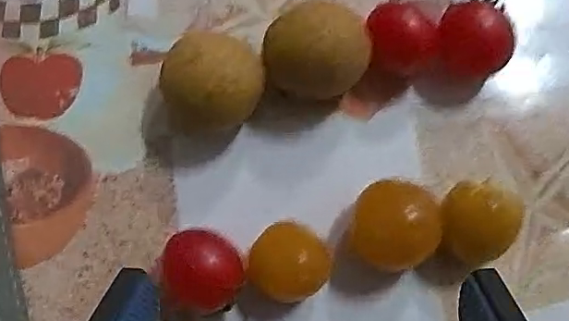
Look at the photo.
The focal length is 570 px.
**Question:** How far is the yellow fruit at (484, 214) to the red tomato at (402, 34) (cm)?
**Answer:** 5.0 centimeters

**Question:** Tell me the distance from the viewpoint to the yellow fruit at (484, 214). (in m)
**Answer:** 0.135 meters

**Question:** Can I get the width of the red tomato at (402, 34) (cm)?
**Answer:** 1.8 centimeters

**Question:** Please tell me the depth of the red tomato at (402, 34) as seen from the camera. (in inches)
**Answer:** 5.7 inches

